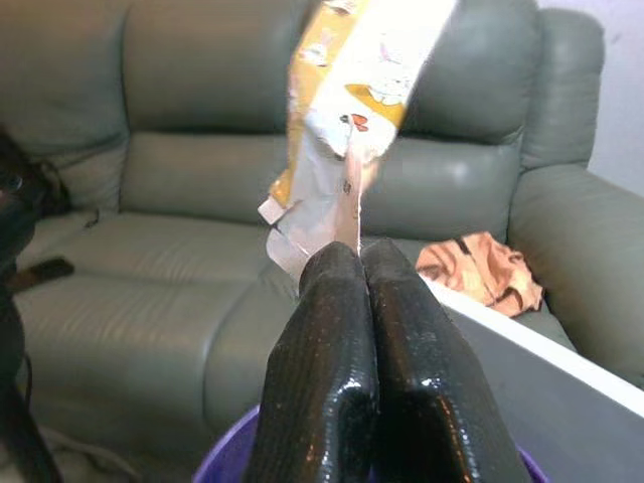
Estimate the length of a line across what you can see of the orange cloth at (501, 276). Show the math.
Real span ≈ 21.7 cm
Opposite edges: (433, 243), (541, 295)
Apparent span = √((541 - 433)² + (295 - 243)²) = 120 px
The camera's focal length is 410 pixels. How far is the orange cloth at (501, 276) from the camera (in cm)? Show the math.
Distance = focal length · real span / apparent span = 410 · 21.7 / 120 = 74.1 cm
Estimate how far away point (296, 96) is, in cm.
15.5
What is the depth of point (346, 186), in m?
0.15
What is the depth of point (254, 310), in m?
0.73
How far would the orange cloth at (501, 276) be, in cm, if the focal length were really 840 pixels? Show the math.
Distance = focal length · real span / apparent span = 840 · 21.7 / 120 = 151.9 cm
